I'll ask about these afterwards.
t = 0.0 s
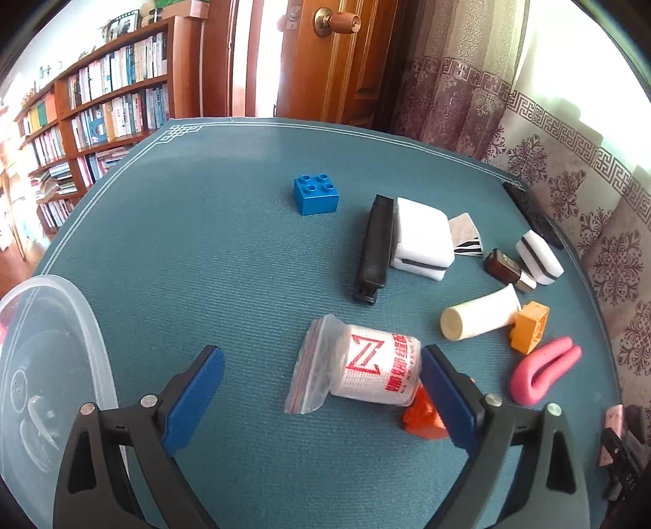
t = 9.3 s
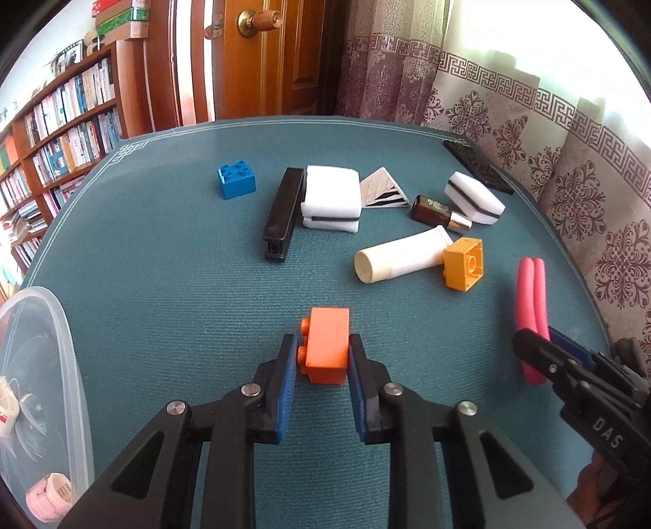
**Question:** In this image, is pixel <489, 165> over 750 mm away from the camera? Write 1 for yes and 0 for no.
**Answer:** 0

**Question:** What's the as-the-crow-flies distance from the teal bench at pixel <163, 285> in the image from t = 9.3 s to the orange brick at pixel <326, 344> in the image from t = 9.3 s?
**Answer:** Around 127 mm

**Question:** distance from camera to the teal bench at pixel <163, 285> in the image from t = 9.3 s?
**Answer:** Around 154 mm

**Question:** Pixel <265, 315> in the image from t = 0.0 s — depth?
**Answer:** Around 147 mm

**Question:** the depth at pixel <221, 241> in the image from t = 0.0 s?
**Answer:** Around 179 mm

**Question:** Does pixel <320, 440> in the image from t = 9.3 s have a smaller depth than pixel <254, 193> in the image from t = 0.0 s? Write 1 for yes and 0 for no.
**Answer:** 1

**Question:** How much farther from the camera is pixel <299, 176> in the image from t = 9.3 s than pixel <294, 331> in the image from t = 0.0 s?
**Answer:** 55 mm

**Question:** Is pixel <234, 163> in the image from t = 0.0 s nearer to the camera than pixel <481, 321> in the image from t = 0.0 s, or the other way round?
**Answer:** Pixel <481, 321> in the image from t = 0.0 s

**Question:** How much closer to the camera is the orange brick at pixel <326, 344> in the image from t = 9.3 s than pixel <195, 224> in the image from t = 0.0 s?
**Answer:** 79 mm

